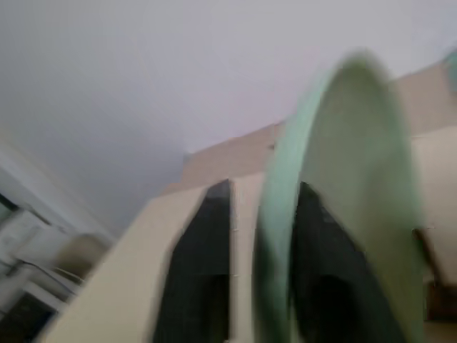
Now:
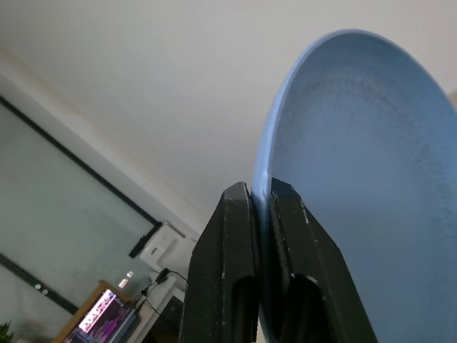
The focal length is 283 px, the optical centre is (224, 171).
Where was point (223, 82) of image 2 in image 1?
[113, 66]
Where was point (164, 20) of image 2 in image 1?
out of view
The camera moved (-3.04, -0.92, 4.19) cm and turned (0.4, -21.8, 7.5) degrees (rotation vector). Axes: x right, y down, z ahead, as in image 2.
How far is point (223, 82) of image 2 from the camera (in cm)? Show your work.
Same point in image 1: (113, 66)
Lens distortion: small
Without the rotation = (113, 66) rotated by (-0.4, 21.8, -7.5) degrees = (214, 84)
Disparity in x = 214 - 223 = -9 px, too small to triangulate
Depth by eye ≈ 83.0 cm
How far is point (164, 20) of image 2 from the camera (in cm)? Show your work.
Same point in image 1: out of view, so can't triangulate
Depth by eye ≈ 78.5 cm
